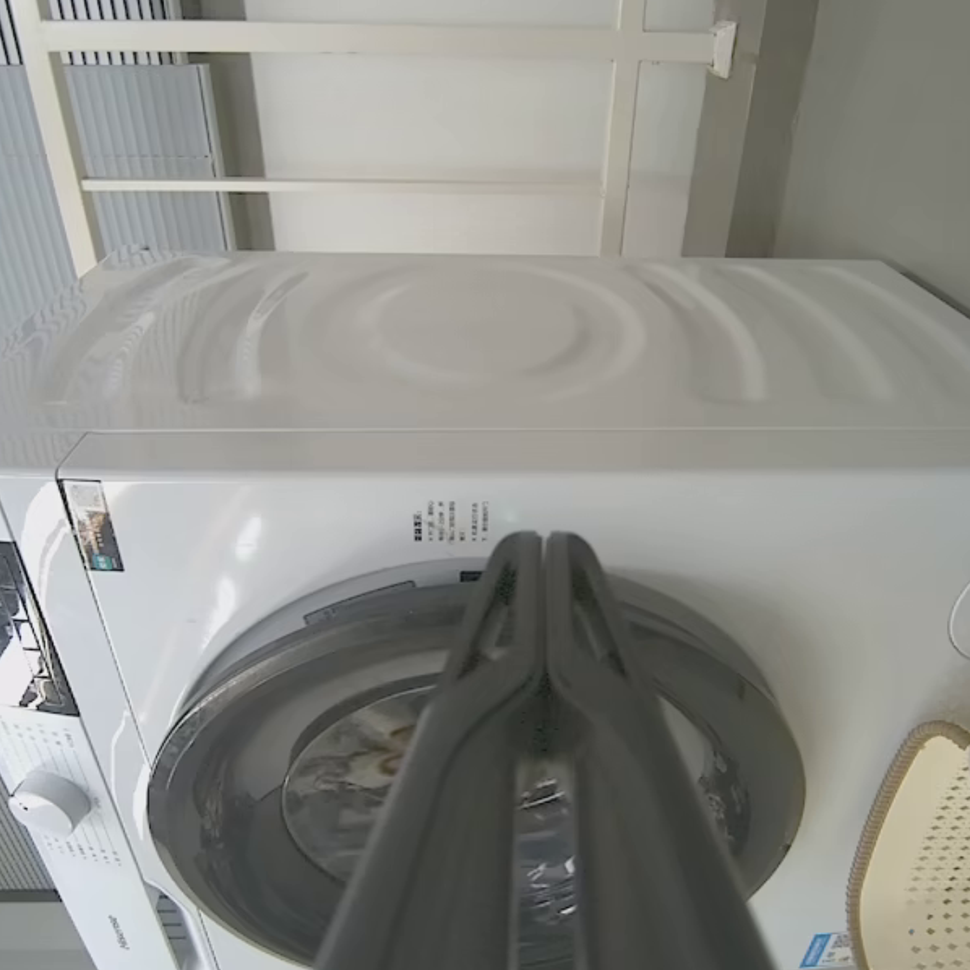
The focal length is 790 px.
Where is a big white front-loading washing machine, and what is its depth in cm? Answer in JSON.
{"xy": [206, 489], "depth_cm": 43.4}
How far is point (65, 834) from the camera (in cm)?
59.7
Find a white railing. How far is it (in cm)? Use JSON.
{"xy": [625, 42], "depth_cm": 97.3}
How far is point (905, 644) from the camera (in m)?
0.52
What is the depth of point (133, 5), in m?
1.05
